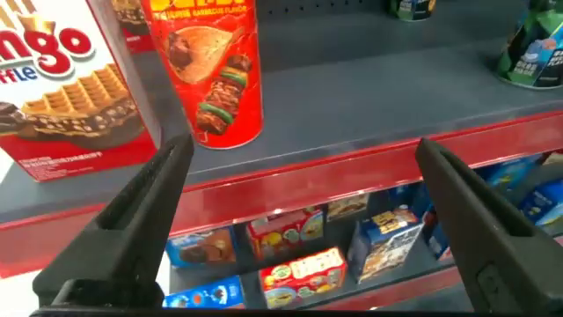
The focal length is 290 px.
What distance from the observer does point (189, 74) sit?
0.649 ft

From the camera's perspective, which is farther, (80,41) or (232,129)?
(232,129)

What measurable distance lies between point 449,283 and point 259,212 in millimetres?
532

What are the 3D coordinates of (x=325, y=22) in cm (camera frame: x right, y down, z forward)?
(6.6, -20.7, 42.6)

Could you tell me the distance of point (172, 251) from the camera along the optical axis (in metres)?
0.518

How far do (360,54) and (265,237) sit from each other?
1.115ft

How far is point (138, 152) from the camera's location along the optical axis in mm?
228

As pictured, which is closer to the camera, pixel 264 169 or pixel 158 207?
pixel 158 207

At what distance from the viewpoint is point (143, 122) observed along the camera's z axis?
0.211m

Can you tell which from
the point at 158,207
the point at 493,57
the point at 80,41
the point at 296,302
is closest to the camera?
the point at 158,207

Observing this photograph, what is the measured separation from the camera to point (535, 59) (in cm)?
27.0

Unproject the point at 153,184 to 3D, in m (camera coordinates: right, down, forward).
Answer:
(-0.042, 0.007, 0.095)

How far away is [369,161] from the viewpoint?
241mm

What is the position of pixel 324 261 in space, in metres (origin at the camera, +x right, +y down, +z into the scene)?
(0.070, 0.162, 0.466)

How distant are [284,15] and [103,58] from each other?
1.075ft

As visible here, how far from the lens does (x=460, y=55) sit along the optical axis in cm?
34.7

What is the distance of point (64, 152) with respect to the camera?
0.210 meters

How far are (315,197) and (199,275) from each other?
38.7cm

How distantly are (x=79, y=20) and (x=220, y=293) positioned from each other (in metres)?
0.404

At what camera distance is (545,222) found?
584 mm

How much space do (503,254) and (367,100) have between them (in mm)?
227

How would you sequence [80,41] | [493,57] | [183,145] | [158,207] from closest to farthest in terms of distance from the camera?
[158,207] → [183,145] → [80,41] → [493,57]
